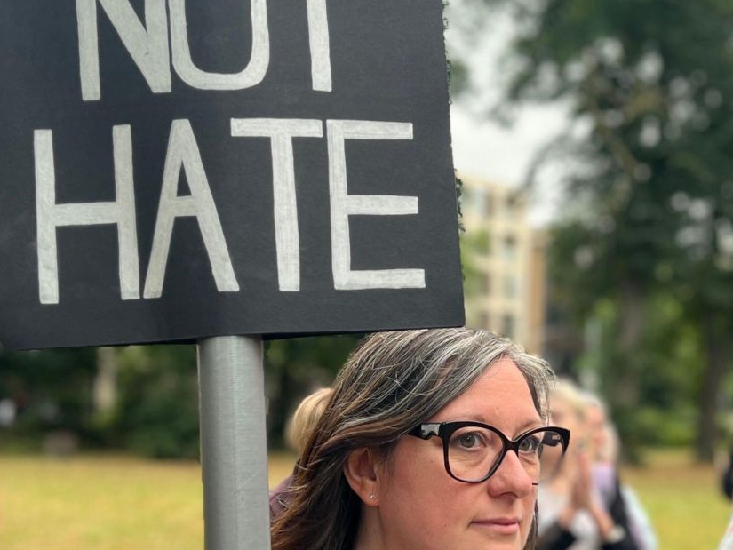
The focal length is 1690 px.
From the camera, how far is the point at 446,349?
7.59 feet

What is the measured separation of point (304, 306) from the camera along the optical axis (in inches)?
76.1

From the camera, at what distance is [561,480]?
264 inches

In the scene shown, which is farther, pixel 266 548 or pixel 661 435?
pixel 661 435

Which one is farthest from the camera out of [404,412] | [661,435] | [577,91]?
[661,435]

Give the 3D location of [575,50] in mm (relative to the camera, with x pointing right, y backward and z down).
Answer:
(4552, -36463, -4908)

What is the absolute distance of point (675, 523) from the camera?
2376 centimetres

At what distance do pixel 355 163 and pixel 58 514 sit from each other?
76.7 ft

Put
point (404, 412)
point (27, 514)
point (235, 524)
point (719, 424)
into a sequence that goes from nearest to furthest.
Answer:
point (235, 524) → point (404, 412) → point (27, 514) → point (719, 424)

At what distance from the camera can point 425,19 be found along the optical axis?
2.05 metres

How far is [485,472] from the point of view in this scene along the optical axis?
2245mm

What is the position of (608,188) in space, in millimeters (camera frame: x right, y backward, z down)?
(5452, -37748, -1942)

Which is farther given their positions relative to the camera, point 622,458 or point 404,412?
point 622,458

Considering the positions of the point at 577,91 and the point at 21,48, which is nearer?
the point at 21,48

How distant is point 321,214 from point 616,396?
36642 millimetres

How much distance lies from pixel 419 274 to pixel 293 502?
586 millimetres

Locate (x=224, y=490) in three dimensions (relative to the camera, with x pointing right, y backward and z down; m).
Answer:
(-0.15, -1.86, 0.23)

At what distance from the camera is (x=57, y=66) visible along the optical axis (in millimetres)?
1964

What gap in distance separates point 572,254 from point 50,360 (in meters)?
16.4

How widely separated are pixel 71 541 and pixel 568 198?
20.0 metres

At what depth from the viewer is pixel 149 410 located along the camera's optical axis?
44.8 meters

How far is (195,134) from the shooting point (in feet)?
6.31

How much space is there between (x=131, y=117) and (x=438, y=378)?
0.59 m
